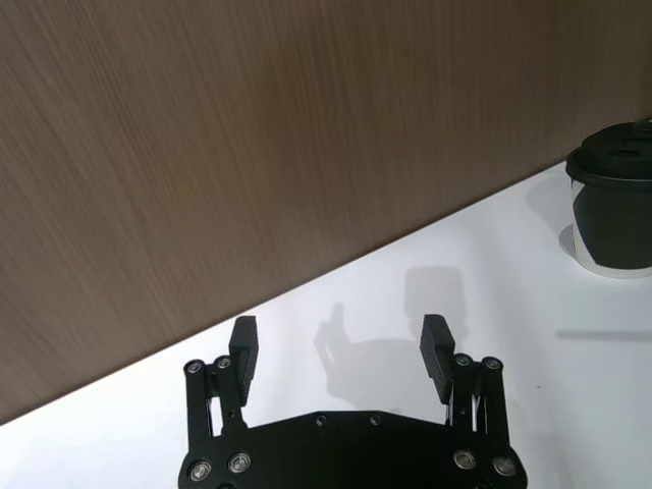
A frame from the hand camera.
In this image, the depth of the cup at pixel (x=616, y=199) is roughly 0.292 metres.
In this image, the depth of the surface at (x=312, y=269) is roughly 0.415 metres.
In this image, the depth of the surface at (x=544, y=331) is roughly 0.294 metres.
